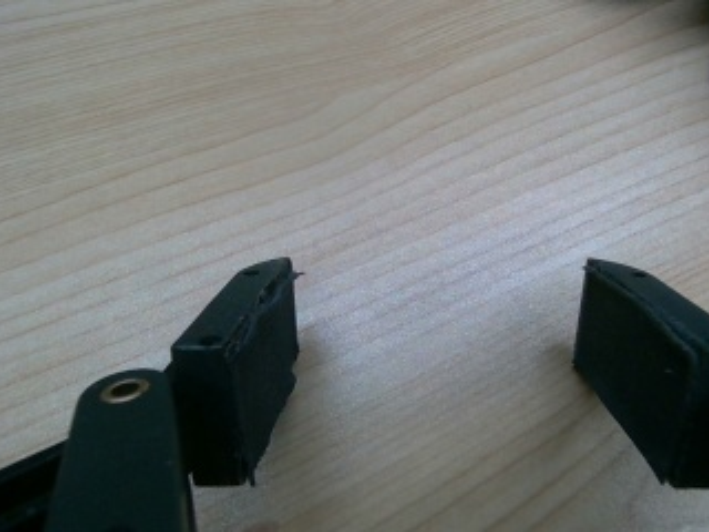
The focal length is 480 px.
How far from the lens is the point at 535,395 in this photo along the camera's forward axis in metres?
0.100

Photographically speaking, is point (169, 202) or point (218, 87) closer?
point (169, 202)

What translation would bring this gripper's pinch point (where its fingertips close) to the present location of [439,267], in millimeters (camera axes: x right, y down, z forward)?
(3, -7, 5)

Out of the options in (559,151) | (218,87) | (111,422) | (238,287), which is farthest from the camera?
(218,87)

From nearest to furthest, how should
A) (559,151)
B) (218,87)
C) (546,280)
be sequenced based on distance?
(546,280), (559,151), (218,87)

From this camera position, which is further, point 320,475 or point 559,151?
point 559,151

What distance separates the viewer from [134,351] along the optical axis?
11.2 cm

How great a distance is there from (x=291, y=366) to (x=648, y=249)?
9.2 centimetres

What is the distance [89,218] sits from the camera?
132 mm

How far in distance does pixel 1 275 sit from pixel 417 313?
0.103 meters

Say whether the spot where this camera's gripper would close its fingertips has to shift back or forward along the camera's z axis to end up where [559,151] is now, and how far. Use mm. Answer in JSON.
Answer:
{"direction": "forward", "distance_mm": 21}

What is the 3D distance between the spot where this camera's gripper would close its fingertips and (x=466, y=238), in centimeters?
2.0

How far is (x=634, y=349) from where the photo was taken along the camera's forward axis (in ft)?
0.238

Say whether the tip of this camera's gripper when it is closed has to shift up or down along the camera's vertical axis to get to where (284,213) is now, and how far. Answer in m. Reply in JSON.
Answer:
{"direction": "up", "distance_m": 0.021}

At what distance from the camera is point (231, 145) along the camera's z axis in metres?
0.143

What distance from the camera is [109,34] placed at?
173 mm

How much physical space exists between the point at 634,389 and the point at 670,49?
136 millimetres

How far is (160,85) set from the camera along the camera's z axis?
15.8 cm

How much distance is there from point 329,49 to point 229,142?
0.163 feet

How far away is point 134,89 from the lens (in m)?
0.157

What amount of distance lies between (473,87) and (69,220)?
0.122 metres

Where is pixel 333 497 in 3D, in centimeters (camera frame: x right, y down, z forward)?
(-0.4, 4.5, 9.4)

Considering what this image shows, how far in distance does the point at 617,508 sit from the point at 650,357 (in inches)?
1.52

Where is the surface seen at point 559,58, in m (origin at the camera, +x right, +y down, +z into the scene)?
(0.068, -0.068, 0.153)

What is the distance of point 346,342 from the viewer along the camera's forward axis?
0.110 metres

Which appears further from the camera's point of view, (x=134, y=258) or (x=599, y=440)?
(x=134, y=258)

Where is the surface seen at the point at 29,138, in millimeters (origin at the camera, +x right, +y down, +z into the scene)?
(-96, -38, 149)
